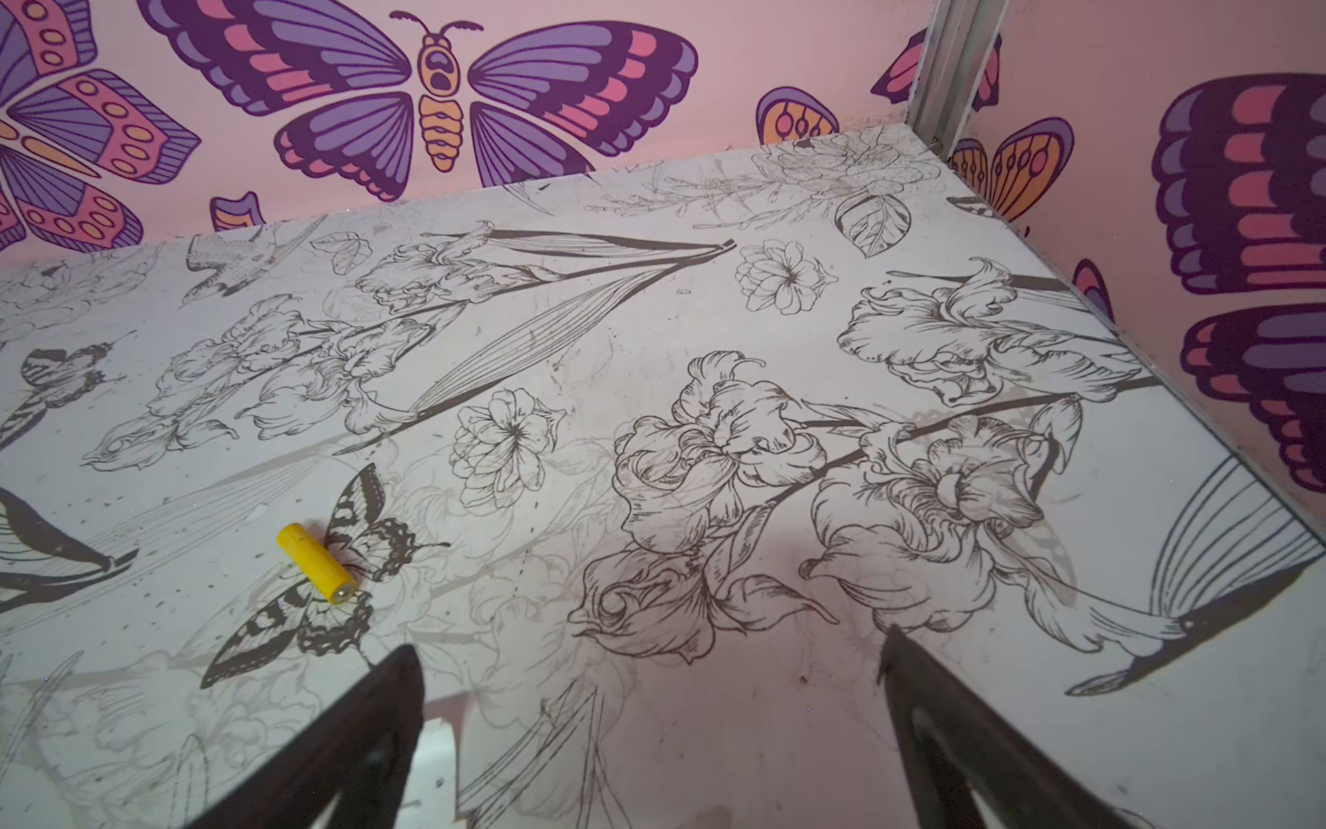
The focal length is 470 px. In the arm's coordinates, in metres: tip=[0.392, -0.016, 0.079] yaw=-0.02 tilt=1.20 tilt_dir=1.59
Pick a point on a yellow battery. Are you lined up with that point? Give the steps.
Yellow battery: at (324, 571)
Where the gripper would land, going straight down: (670, 733)
Offset right in the image ≈ -0.132 m
Offset up in the image ≈ 0.052 m
Image right, in the arm's axes = (cos(yaw), sin(yaw)) = (cos(-0.02), sin(-0.02)) = (1.000, -0.020)
Image up, in the arm's axes = (-sin(yaw), cos(yaw)) = (0.020, 1.000)
Move = offset right * image right + offset up * image up = -0.132 * (1.000, -0.020) + 0.052 * (0.020, 1.000) = (-0.131, 0.055) m
Target = tip + move = (0.392, -0.016) + (-0.131, 0.055) = (0.261, 0.039) m
Length of the move = sqrt((-0.131)^2 + 0.055^2) = 0.142 m
Lined up (within 0.02 m)? 0.142 >= 0.02, so no
